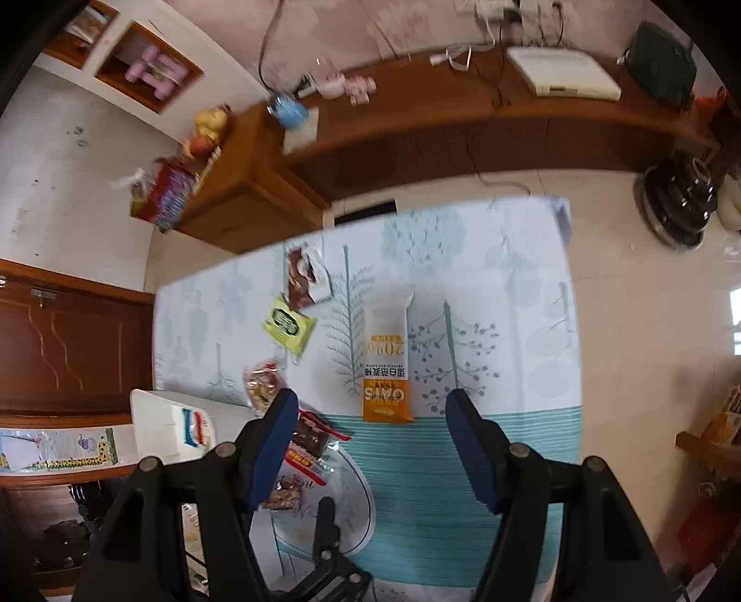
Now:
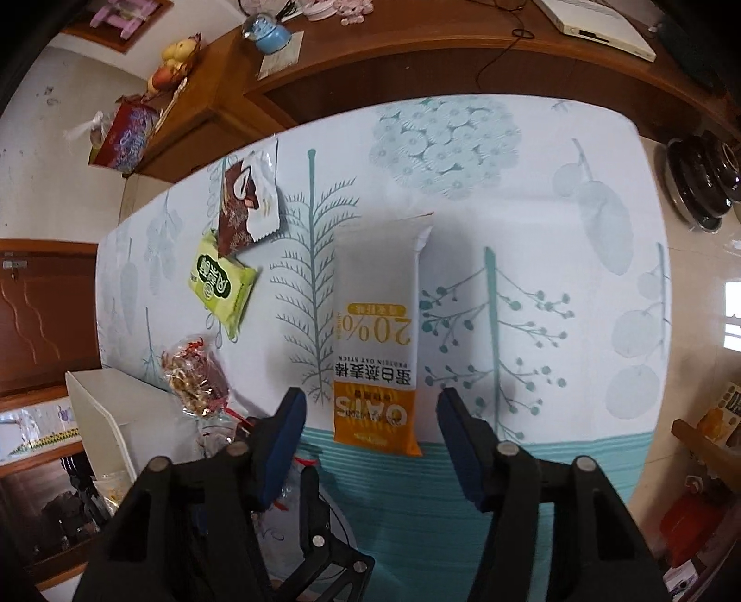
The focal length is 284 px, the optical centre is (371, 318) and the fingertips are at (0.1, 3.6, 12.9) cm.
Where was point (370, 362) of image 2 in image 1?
[383, 366]
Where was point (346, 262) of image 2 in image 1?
[369, 314]
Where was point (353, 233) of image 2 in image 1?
[373, 299]
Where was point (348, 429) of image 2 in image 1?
[371, 407]
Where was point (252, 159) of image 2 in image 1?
[308, 249]
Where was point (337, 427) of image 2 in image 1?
[365, 408]
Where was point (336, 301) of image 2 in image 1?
[364, 335]
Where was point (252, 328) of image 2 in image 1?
[310, 354]
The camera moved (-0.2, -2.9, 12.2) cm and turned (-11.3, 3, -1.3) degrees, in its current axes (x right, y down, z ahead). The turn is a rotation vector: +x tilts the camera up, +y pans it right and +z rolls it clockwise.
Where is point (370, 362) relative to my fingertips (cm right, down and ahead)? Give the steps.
In image 1: (383, 366)
Lens distortion: small
With the camera's turn undone = (383, 366) rotated by (11.3, -3, 1.3) degrees = (368, 310)
Disparity in y = 310 - 362 = -52 px
Pixels from centre = 310 - 318 = -8 px
Depth = (focal length * move down - pixels from centre * move ahead) / disparity = (284 * (-2.9) - (-8) * 12.2) / (-52) = (-823.6 - (-97.6)) / (-52) = -726 / (-52) = 14.0 cm
Right of the camera = (x - centre x) * depth / focal length = (370 - 371) * 14.0 / 284 = 0.0 cm
Down from the camera = (y - centre y) * depth / focal length = (362 - 318) * 14.0 / 284 = 2.2 cm
Offset = (right, down, depth) - fingertips = (0.0, 2.2, 14.0) - (0.1, 3.6, 12.9) = (-0.1, -1.4, 1.1) cm
Would closing now pinch that exact spot? maybe
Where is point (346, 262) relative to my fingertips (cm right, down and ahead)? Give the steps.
In image 1: (369, 314)
Lens distortion: small
With the camera's turn undone = (369, 314) rotated by (11.3, -3, 1.3) degrees = (355, 257)
Disparity in x = 355 - 346 = 9 px, too small to triangulate
Estimated depth ≈ 13.9 cm
Right of the camera = (x - centre x) * depth / focal length = (346 - 371) * 13.9 / 284 = -1.2 cm
Down from the camera = (y - centre y) * depth / focal length = (262 - 318) * 13.9 / 284 = -2.7 cm
Offset = (right, down, depth) - fingertips = (-1.2, -2.7, 13.9) - (0.1, 3.6, 12.9) = (-1.3, -6.3, 1.0) cm
Would closing now pinch that exact spot? no
